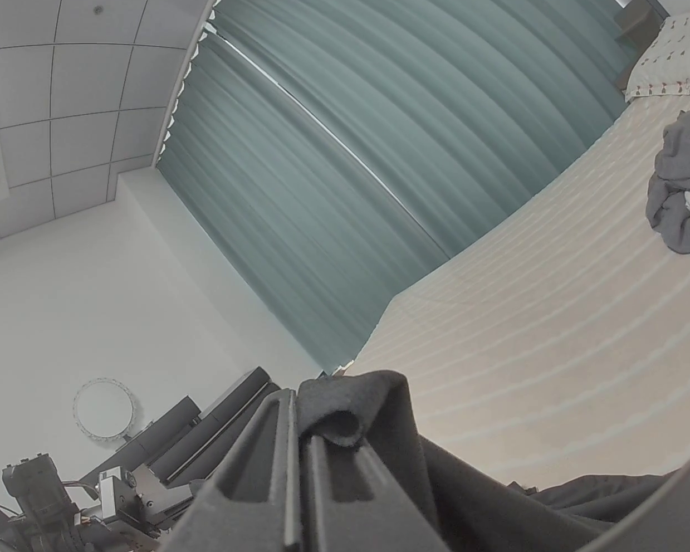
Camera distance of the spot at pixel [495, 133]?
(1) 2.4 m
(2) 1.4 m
2
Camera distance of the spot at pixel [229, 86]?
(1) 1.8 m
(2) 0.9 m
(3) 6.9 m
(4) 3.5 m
1
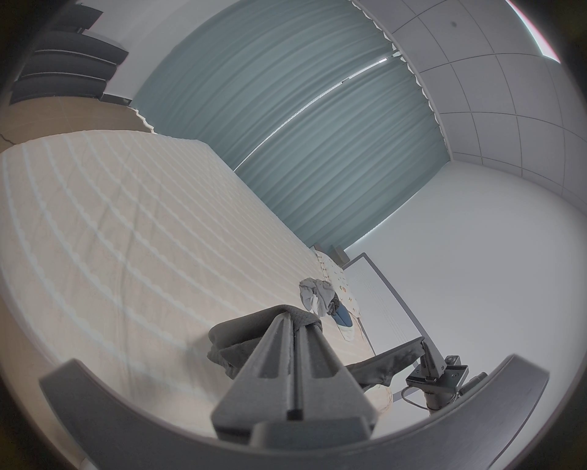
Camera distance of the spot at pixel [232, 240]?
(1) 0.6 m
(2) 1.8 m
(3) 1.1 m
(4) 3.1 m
1
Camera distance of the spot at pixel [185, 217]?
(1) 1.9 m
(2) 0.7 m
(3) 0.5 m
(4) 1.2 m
3
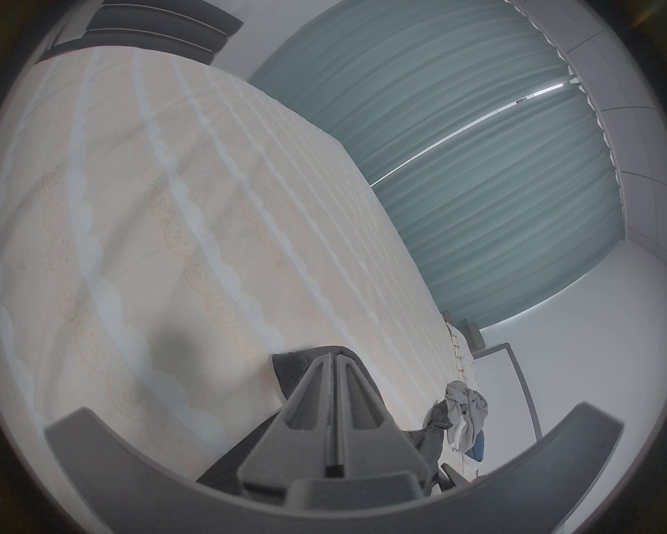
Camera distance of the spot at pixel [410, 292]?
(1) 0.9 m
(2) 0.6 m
2
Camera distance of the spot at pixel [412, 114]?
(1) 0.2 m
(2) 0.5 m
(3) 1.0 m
3
